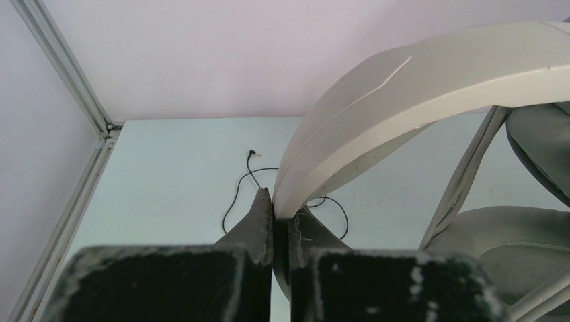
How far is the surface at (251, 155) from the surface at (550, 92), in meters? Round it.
0.60 m
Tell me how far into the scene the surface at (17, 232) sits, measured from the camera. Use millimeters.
480 mm
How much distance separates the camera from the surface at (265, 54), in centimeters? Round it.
62 cm
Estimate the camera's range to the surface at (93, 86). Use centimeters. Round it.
65 cm
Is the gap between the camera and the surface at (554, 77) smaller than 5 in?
yes
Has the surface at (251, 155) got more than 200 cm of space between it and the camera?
no
